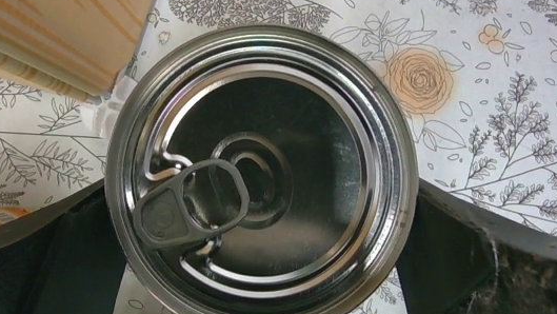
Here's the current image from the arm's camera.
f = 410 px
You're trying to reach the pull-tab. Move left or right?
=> left
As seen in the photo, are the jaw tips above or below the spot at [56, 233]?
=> above
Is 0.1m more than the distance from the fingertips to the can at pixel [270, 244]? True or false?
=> true
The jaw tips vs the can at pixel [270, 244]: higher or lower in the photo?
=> higher
